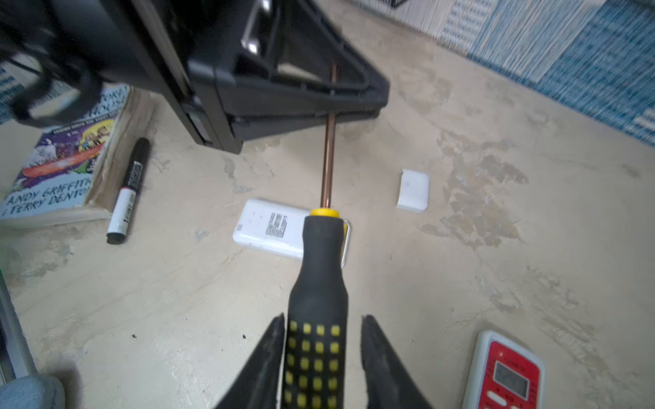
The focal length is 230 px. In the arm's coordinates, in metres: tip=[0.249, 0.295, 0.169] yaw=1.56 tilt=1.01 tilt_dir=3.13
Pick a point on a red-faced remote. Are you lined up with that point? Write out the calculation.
Red-faced remote: pixel (507, 375)
Spot straight below the gripper: (321, 333)
Gap right in the picture ≈ 0.163 m
Gap up in the picture ≈ -0.024 m
Picture right, in the arm's axes = (cos(yaw), sin(yaw)) = (cos(1.56), sin(1.56)) = (0.011, 1.000)
Picture up, in the arm's axes = (-sin(yaw), cos(yaw)) = (-1.000, 0.011)
Move = gap right × picture right + gap up × picture up = 0.163 × (0.011, 1.000) + (-0.024) × (-1.000, 0.011) = (0.026, 0.163) m
Goal = tip + move = (0.249, 0.295) + (0.026, 0.163) = (0.275, 0.458) m
Distance to move = √(0.026² + 0.163²) = 0.165 m
Lined up (within 0.02 m)? 0.165 ≥ 0.02, so no
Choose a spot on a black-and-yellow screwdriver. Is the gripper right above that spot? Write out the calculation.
Black-and-yellow screwdriver: pixel (321, 269)
Spot straight below the gripper: (321, 333)
Gap right in the picture ≈ 0.000 m
Gap up in the picture ≈ 0.020 m
Picture right, in the arm's axes = (cos(yaw), sin(yaw)) = (cos(1.56), sin(1.56)) = (0.011, 1.000)
Picture up, in the arm's axes = (-sin(yaw), cos(yaw)) = (-1.000, 0.011)
Move = gap right × picture right + gap up × picture up = 0.000 × (0.011, 1.000) + 0.020 × (-1.000, 0.011) = (-0.020, 0.000) m
Goal = tip + move = (0.249, 0.295) + (-0.020, 0.000) = (0.229, 0.295) m
Distance to move = √((-0.020)² + 0.000²) = 0.02000 m
Lined up (within 0.02 m)? 0.02000 ≥ 0.02, so no
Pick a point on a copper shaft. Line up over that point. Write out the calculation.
Copper shaft: pixel (328, 163)
Spot straight below the gripper: (321, 333)
Gap right in the picture ≈ 0.003 m
Gap up in the picture ≈ 0.069 m
Picture right, in the arm's axes = (cos(yaw), sin(yaw)) = (cos(1.56), sin(1.56)) = (0.011, 1.000)
Picture up, in the arm's axes = (-sin(yaw), cos(yaw)) = (-1.000, 0.011)
Move = gap right × picture right + gap up × picture up = 0.003 × (0.011, 1.000) + 0.069 × (-1.000, 0.011) = (-0.069, 0.004) m
Goal = tip + move = (0.249, 0.295) + (-0.069, 0.004) = (0.180, 0.299) m
Distance to move = √((-0.069)² + 0.004²) = 0.069 m
Lined up to begin with (within 0.02 m)? 0.069 ≥ 0.02, so no
